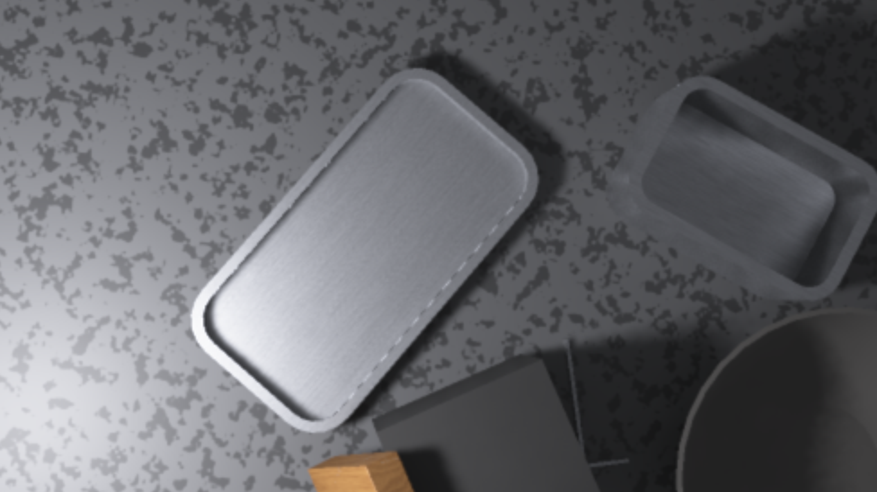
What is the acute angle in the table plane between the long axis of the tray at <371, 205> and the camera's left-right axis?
Roughly 49 deg.
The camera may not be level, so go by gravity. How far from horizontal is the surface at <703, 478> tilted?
Roughly 48 deg.
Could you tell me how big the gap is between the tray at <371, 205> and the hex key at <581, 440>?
Roughly 6.7 cm.
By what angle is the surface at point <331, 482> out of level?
Roughly 71 deg.
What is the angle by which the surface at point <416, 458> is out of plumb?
Roughly 90 deg.
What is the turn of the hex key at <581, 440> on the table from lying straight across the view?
Roughly 83 deg.
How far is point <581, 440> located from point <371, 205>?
Roughly 18.3 cm.
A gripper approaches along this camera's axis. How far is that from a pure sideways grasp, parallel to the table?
Roughly 85 deg.
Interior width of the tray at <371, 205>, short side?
Roughly 9.8 cm.
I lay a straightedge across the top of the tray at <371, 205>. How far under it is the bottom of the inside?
Roughly 1.0 cm.
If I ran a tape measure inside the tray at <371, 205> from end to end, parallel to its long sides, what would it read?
Roughly 19.7 cm.
